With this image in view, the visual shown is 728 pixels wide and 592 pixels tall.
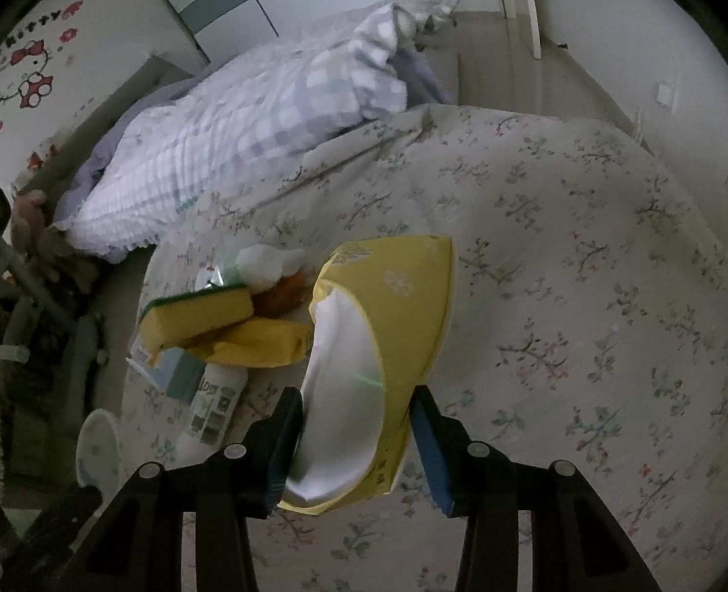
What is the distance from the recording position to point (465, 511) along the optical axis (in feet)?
0.182

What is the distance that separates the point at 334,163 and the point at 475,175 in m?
0.144

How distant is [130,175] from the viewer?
1.645 feet

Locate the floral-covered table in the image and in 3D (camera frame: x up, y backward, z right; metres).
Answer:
(574, 292), at (0.005, -0.187, 0.159)

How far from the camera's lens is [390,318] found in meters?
0.098

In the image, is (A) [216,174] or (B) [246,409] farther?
(A) [216,174]

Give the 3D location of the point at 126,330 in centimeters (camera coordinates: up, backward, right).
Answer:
(-11.4, -87.5, -90.5)

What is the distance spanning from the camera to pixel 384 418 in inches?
3.45

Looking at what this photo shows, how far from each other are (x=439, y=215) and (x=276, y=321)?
165 mm

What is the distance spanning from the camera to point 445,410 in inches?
6.98

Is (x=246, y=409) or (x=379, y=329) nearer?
(x=379, y=329)

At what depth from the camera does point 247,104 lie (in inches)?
12.95

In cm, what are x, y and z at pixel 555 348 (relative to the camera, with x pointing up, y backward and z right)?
(-3.3, -17.4, 13.2)

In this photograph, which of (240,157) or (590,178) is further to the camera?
(240,157)

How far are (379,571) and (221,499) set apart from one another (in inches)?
6.29

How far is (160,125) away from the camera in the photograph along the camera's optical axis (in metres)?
0.690

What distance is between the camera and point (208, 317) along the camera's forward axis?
17.9 centimetres

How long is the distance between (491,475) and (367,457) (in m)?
0.040

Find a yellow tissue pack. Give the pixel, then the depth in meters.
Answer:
(379, 346), 0.093 meters
